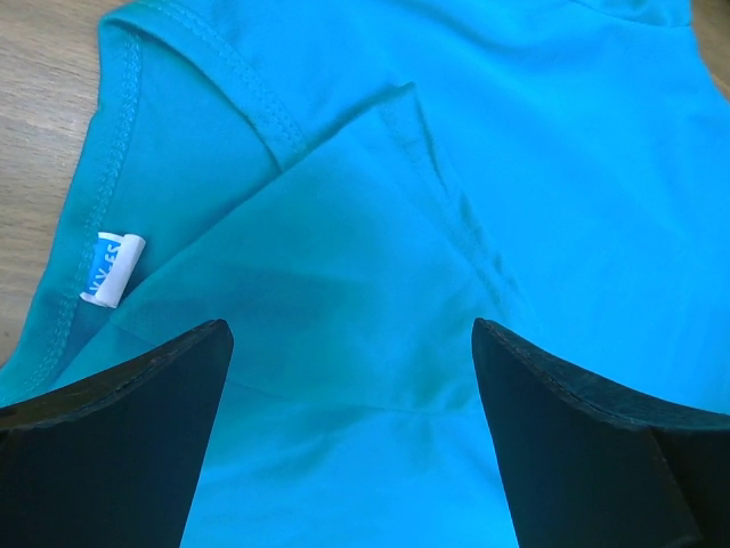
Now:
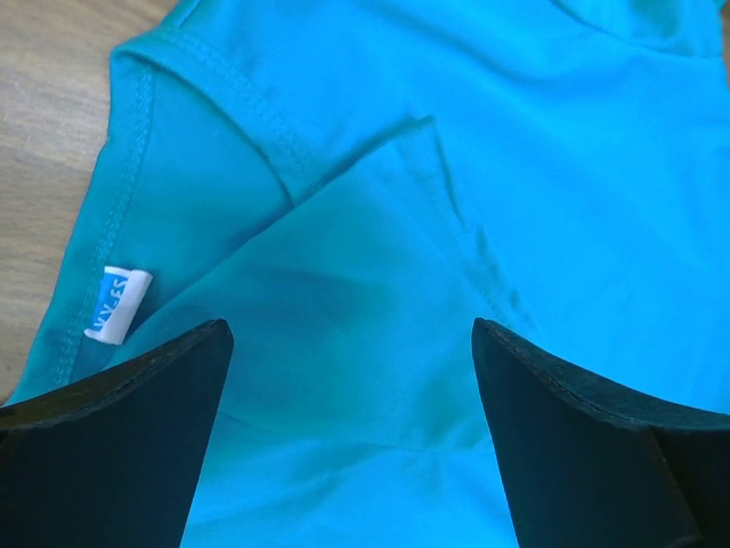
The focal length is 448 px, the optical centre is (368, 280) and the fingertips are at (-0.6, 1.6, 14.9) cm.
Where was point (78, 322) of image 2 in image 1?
[74, 285]
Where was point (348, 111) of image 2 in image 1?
[331, 80]
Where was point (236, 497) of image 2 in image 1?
[234, 458]
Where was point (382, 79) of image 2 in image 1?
[364, 49]
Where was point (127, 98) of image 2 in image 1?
[116, 67]
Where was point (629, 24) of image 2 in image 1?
out of view
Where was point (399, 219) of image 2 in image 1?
[384, 185]
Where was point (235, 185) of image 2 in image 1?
[223, 152]
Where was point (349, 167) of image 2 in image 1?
[333, 134]
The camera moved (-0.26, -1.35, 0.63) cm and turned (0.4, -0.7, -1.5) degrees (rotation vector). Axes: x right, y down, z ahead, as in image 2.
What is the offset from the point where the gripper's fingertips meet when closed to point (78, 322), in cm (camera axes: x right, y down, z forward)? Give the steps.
In image 1: (74, 285)
Lens distortion: small
Corrected for the turn = (74, 285) rotated by (-0.4, 0.7, 1.5) degrees = (82, 281)
Shift in y = 281 - 322 = -41 px
Pixels from centre = 281 - 280 = 1 px
Depth = (focal length * move down - pixels from centre * move ahead) / shift = (448 * (-1.35) - 1 * 0.63) / (-41) = (-604.8 - 0.63) / (-41) = -605.43 / (-41) = 14.8 cm
Right of the camera = (x - centre x) * depth / focal length = (78 - 368) * 14.8 / 448 = -9.6 cm
Down from the camera = (y - centre y) * depth / focal length = (322 - 280) * 14.8 / 448 = 1.4 cm
Offset = (right, down, depth) - fingertips = (-9.6, 1.4, 14.8) - (-0.6, 1.6, 14.9) = (-9.0, -0.2, -0.1) cm
Between the fingers? no
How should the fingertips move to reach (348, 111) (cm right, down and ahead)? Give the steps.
In image 1: (331, 80)
Lens distortion: small
Corrected for the turn = (331, 80) rotated by (-0.4, 0.7, 1.5) degrees = (342, 83)
Shift in y = 83 - 111 = -28 px
Pixels from centre = 83 - 280 = -197 px
Depth = (focal length * move down - pixels from centre * move ahead) / shift = (448 * (-1.35) - (-197) * 0.63) / (-28) = (-604.8 - (-124.11)) / (-28) = -480.69 / (-28) = 17.2 cm
Right of the camera = (x - centre x) * depth / focal length = (348 - 368) * 17.2 / 448 = -0.8 cm
Down from the camera = (y - centre y) * depth / focal length = (111 - 280) * 17.2 / 448 = -6.5 cm
Offset = (right, down, depth) - fingertips = (-0.8, -6.5, 17.2) - (-0.6, 1.6, 14.9) = (-0.2, -8.1, 2.3) cm
Between the fingers? no
